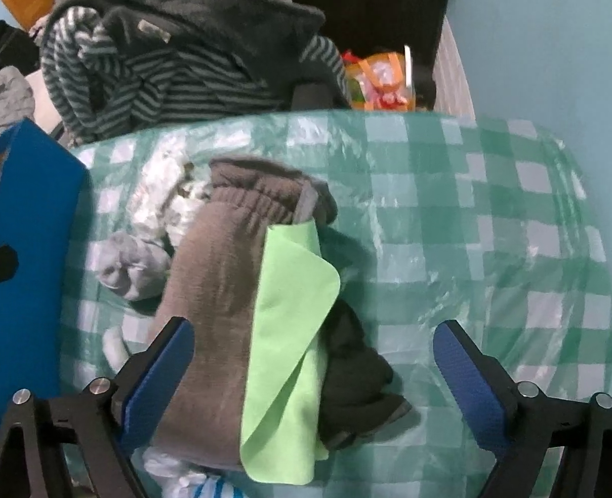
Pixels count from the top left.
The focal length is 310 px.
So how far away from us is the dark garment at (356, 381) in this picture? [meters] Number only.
0.171
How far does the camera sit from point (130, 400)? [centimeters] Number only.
6.6
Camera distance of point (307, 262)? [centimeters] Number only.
16.9
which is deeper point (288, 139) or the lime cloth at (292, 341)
point (288, 139)
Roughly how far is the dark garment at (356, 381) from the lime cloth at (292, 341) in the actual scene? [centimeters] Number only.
4.5
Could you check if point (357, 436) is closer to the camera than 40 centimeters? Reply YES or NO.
YES
